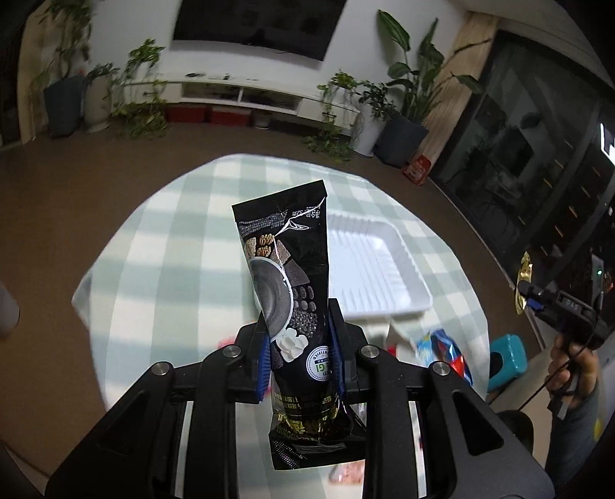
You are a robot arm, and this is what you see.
Along the camera's viewing axis, the spot at (x=431, y=109) is 5.9 feet out.
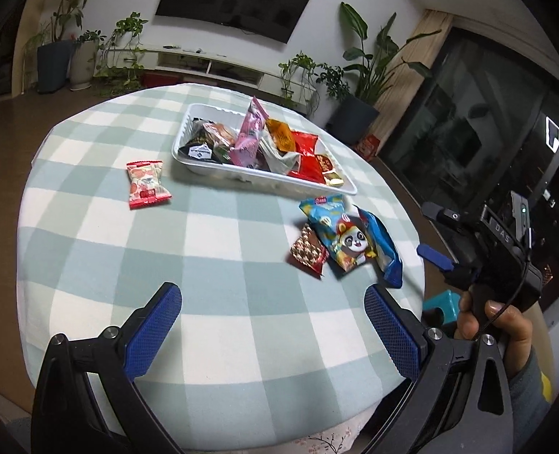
Along the camera's viewing axis, the spot at (x=276, y=360) is 0.5 feet out.
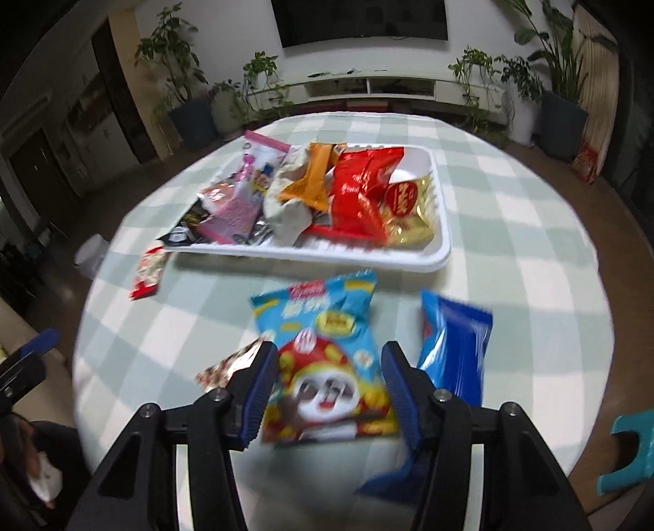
Along the camera's viewing axis, the spot at (x=439, y=324) is 0.4 feet out.
